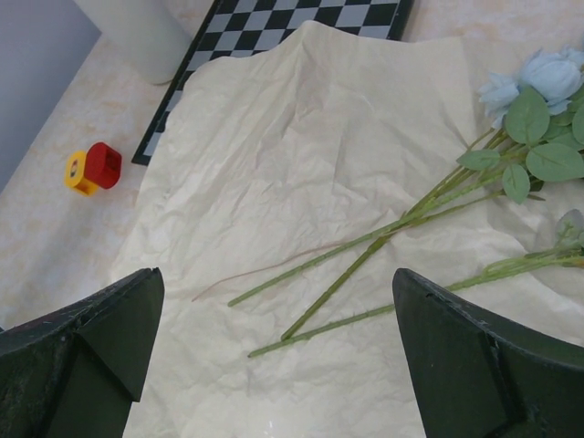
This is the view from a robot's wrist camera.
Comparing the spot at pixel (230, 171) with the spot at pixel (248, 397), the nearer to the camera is the spot at pixel (248, 397).
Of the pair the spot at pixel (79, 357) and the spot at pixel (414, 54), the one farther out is the spot at pixel (414, 54).
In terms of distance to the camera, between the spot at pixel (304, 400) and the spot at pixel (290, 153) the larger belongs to the spot at pixel (290, 153).
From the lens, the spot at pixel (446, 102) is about 40.8cm away.
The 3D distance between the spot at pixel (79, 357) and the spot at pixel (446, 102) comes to 41.1cm.
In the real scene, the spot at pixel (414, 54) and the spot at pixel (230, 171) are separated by 24.0cm, point to point.
